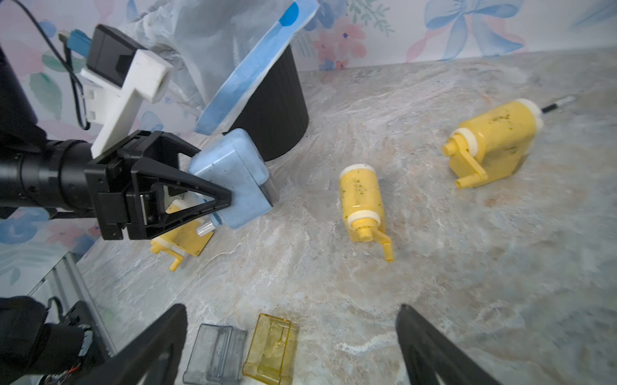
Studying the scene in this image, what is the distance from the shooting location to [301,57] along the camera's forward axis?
2.068 ft

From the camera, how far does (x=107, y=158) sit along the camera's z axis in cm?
17.1

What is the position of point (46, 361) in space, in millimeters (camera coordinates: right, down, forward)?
(-371, 236, 322)

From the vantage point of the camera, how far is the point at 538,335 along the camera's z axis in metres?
0.20

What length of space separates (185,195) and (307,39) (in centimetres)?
55.2

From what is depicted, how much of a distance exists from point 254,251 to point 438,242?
26.2 cm

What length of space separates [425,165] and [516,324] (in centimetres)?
19.7

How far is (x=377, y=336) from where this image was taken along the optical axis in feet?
0.78

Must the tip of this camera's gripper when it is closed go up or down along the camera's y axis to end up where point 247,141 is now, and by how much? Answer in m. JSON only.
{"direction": "up", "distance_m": 0.096}

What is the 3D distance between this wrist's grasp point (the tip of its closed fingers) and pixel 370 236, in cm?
15.9

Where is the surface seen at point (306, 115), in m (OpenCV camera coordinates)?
(0.025, -0.159, 0.473)

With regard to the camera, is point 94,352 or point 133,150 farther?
point 94,352

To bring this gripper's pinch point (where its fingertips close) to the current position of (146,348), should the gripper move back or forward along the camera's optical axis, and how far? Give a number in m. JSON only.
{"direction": "back", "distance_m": 0.025}

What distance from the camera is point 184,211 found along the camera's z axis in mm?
200

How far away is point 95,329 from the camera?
0.38 metres

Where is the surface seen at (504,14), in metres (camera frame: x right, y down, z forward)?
(0.362, -0.286, 0.372)

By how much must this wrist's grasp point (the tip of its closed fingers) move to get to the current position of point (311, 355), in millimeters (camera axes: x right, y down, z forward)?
(18, 125, 154)

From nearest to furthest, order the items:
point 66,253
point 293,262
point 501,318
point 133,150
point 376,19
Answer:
1. point 133,150
2. point 501,318
3. point 293,262
4. point 376,19
5. point 66,253

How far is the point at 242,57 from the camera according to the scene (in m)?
0.29

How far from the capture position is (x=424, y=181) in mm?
314

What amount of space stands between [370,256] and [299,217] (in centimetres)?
12.4

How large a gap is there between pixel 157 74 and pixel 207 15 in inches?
5.63

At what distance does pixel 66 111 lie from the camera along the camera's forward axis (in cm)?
50.4

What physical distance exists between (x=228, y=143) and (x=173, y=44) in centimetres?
16.0

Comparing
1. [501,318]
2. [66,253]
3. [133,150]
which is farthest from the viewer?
[66,253]

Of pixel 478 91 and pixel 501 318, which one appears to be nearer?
pixel 501 318
